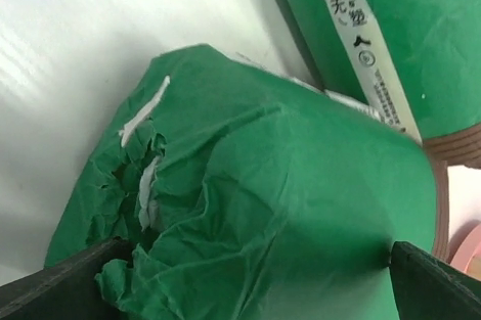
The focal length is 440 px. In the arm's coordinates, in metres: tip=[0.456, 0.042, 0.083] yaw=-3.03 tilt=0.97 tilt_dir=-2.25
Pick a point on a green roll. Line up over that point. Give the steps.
Green roll: pixel (419, 18)
Where the gripper would land: (258, 248)
Gap right in the image ~ 0.078 m
Gap up in the image ~ 0.079 m
Image right, in the arm's axes = (cos(yaw), sin(yaw)) = (cos(-3.03), sin(-3.03)) = (-0.994, -0.111)
Image up, in the arm's axes = (-sin(yaw), cos(yaw)) = (0.111, -0.994)
Move = gap right * image right + gap up * image up = 0.078 * (-0.994, -0.111) + 0.079 * (0.111, -0.994) = (-0.069, -0.087) m
Target = tip + move = (0.456, 0.042) + (-0.069, -0.087) = (0.387, -0.045) m
Length of the move = sqrt((-0.069)**2 + (-0.087)**2) = 0.111 m
Lined up already (within 0.02 m)? 0.111 >= 0.02, so no
